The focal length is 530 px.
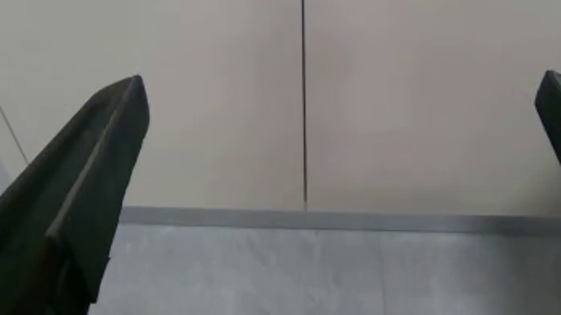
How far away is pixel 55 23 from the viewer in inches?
24.40

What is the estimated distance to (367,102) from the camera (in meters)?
0.676

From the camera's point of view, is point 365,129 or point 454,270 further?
point 454,270

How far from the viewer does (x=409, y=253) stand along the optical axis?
0.917 metres

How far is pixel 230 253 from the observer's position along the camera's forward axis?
0.936 m

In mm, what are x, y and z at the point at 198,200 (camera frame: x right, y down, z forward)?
(-126, 65, 832)

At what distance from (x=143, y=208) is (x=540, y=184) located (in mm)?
651

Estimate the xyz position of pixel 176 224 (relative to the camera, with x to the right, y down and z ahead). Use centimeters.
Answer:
(-18.8, 11.9, 97.6)

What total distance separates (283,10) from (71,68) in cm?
28.1

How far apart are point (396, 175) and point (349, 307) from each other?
0.238m

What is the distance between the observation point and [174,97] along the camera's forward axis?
2.264 ft

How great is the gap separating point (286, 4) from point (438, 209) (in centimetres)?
42.0

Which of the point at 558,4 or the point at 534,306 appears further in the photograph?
the point at 534,306

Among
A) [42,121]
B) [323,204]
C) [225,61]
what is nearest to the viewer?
[225,61]

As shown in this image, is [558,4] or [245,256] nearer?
[558,4]

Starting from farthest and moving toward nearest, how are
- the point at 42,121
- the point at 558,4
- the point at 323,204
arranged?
the point at 323,204, the point at 42,121, the point at 558,4

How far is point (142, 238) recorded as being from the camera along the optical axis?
0.964 meters

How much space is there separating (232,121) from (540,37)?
1.311 feet

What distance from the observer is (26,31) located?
24.78 inches

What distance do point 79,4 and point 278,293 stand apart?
0.540 metres

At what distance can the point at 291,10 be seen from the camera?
23.16 inches

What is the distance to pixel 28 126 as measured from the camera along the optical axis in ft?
2.423

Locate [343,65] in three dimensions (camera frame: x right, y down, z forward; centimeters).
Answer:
(7.7, -11.4, 63.8)
